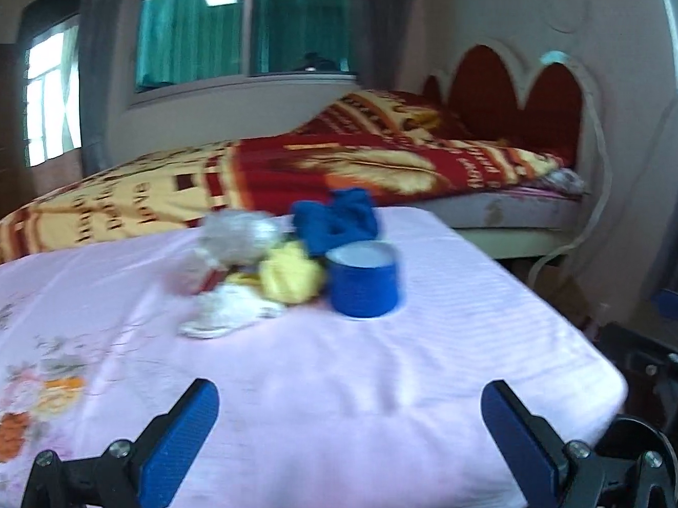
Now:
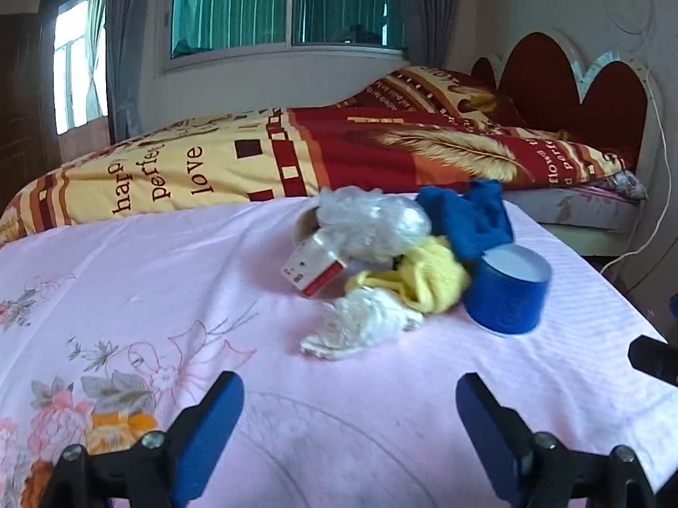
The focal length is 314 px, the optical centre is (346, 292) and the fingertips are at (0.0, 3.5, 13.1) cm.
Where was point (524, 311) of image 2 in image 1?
[371, 296]
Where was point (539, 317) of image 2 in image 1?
[397, 302]
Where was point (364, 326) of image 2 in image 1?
[218, 311]
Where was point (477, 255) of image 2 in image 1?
[323, 251]
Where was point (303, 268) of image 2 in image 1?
[194, 274]
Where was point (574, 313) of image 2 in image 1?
[444, 298]
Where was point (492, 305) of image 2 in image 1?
[344, 293]
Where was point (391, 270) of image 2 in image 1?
[254, 270]
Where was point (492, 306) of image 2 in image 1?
[344, 294]
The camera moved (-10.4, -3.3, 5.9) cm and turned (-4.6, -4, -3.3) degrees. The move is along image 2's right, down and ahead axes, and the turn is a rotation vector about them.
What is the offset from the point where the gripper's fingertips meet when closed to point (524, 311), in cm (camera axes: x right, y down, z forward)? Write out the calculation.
Same point in image 1: (371, 296)
Lens distortion: too large to triangulate
Depth by eye: about 22.5 cm
Right of the camera: about 14.4 cm
Down from the camera: about 1.5 cm
From the fingertips = (right, down, depth) - fingertips = (14.4, 1.5, 22.5) - (0.0, 3.5, 13.1) = (14.4, -2.0, 9.4) cm
If I closed now, would that point be between the fingertips? no
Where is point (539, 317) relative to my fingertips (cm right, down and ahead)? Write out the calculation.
Same point in image 1: (397, 302)
Lens distortion: too large to triangulate
Depth by eye: about 24.0 cm
Right of the camera: about 17.2 cm
Down from the camera: about 2.2 cm
From the fingertips = (right, down, depth) - fingertips = (17.2, 2.2, 24.0) - (0.0, 3.5, 13.1) = (17.2, -1.3, 10.9) cm
If I closed now, would that point be between the fingertips? no
